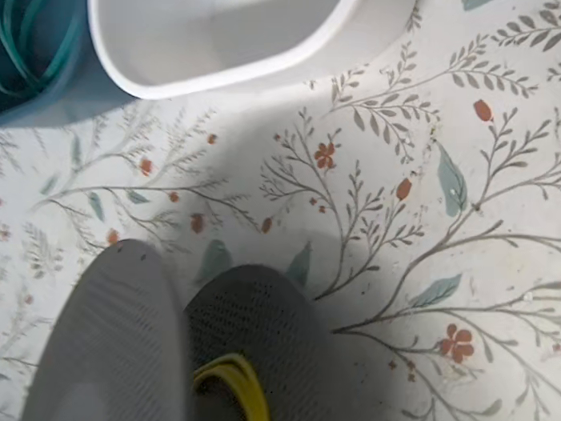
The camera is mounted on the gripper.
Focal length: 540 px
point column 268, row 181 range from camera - 298 mm.
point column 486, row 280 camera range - 222 mm.
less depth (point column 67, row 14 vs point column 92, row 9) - Point column 92, row 9.
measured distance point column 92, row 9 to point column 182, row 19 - 46 mm.
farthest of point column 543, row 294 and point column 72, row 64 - Point column 72, row 64.
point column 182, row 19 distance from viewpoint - 306 mm.
